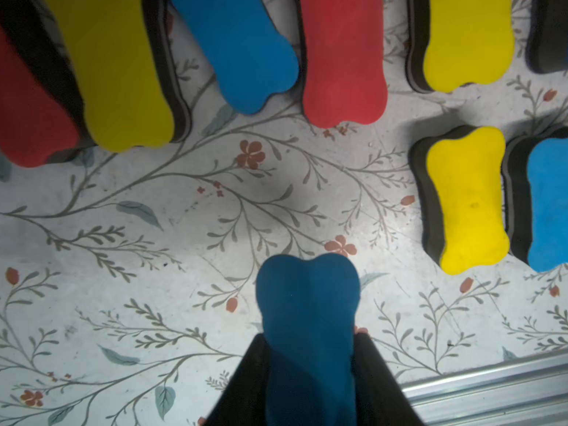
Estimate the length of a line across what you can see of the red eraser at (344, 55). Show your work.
True size ≈ 3.3 cm
Edges: (304, 57), (383, 54)
Apparent size = √((383 - 304)² + (57 - 54)²) = 79 px
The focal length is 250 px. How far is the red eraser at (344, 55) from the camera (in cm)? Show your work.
Depth = focal length · true size / apparent size = 250 · 3.3 / 79 = 10.4 cm
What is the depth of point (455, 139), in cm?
11.5
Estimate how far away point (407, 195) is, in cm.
14.3
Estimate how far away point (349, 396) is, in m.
0.078
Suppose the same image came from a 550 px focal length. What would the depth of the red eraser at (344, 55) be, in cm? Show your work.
Depth = focal length · true size / apparent size = 550 · 3.3 / 79 = 23.0 cm
